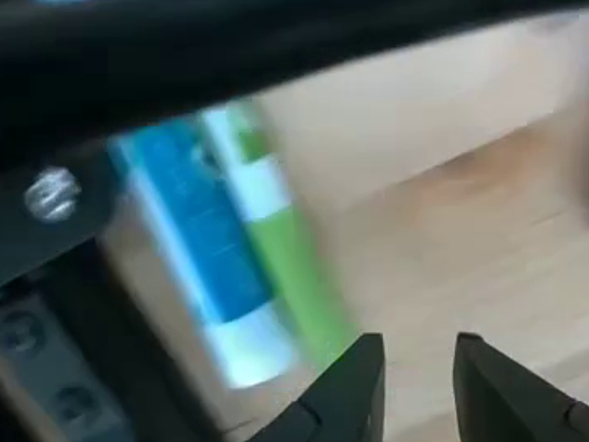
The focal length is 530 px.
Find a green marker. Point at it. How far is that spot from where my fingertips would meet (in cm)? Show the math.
Where the fingertips would meet: at (422, 361), depth ≈ 11.0 cm
Green marker: at (229, 126), depth ≈ 10.8 cm
Ahead = object depth - fingertip depth = 10.8 - 11.0 = -0.2 cm
Right of the fingertips ≈ -3.9 cm
Down from the fingertips ≈ -4.8 cm
Distance = sqrt(ahead^2 + right^2 + down^2) = sqrt((-0.2)^2 + (-3.9)^2 + (-4.8)^2) = 6.2 cm
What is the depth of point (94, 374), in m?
0.118
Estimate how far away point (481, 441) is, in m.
0.087
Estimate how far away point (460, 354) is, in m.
0.100
